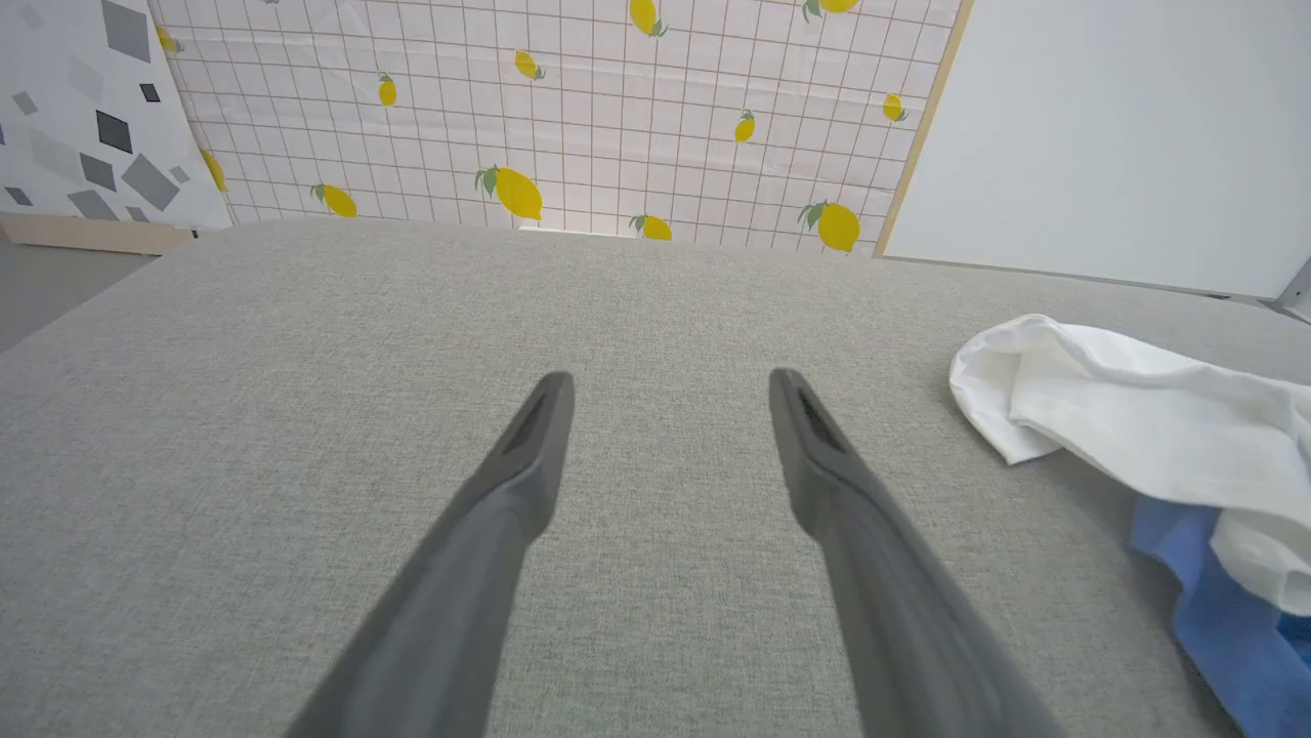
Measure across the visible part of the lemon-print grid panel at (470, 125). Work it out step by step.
True size ≈ 127.0 cm
Edges: (191, 125), (922, 125)
Size in pixels = 922 - 191 = 731 px
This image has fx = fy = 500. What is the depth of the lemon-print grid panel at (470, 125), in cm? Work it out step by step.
Distance from the camera = focal length · true size / size in pixels = 500 · 127.0 / 731 = 86.9 cm
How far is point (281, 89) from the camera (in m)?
0.814
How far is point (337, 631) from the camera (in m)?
0.158
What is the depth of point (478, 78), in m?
0.801
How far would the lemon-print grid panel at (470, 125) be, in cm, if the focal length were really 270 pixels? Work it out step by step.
Distance from the camera = focal length · true size / size in pixels = 270 · 127.0 / 731 = 46.9 cm
